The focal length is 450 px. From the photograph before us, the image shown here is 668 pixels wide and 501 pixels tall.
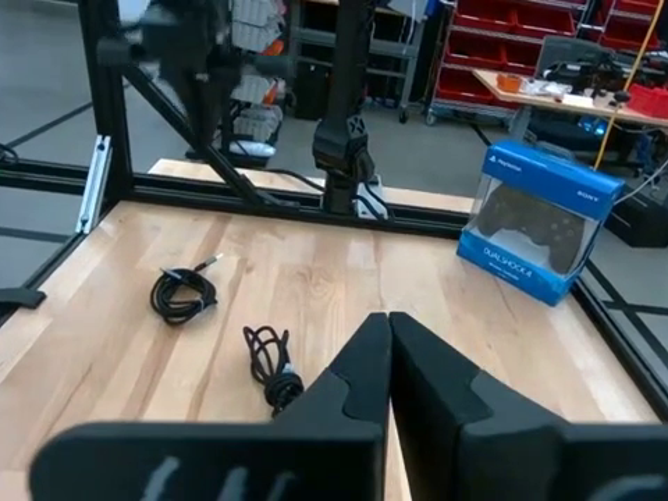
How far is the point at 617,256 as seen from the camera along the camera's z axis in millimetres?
2523

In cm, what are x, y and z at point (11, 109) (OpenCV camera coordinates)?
(-235.9, -103.4, 326.1)

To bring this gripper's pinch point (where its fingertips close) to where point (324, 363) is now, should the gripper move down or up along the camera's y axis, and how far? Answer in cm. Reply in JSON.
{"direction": "down", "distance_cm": 10.6}

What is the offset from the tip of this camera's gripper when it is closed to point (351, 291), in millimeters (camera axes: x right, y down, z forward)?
(12, 37, 498)

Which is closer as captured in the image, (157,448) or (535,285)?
(157,448)

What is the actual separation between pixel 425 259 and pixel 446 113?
13.469 feet

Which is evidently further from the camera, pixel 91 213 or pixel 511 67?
pixel 511 67

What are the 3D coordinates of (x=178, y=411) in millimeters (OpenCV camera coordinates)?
(-145, 151, 418)

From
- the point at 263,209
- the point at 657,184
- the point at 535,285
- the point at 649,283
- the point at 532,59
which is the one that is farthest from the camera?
the point at 532,59

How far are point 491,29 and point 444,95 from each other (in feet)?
2.183

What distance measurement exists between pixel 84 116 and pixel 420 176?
257.1 centimetres

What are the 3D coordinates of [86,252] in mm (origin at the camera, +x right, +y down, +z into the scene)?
(-335, 3, 606)

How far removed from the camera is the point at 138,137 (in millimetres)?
2983

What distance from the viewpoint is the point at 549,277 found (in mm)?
628

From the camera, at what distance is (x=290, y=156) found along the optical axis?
3079 millimetres

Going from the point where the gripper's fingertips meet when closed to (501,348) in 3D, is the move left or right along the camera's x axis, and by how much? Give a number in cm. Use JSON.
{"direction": "right", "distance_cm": 19.6}

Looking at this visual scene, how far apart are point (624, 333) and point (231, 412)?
50.4 cm

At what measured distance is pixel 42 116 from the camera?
10.626ft

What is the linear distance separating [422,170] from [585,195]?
2743mm

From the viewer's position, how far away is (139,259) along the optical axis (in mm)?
606

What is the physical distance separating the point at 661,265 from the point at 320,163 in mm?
2621

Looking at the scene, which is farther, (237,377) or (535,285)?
(535,285)

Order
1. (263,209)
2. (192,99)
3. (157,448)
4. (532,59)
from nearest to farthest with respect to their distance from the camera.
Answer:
1. (157,448)
2. (192,99)
3. (263,209)
4. (532,59)

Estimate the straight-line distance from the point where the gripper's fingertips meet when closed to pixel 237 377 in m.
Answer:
0.385

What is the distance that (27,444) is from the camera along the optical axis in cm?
37.2

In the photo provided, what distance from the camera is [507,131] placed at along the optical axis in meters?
4.377

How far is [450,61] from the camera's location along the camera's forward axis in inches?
158.20
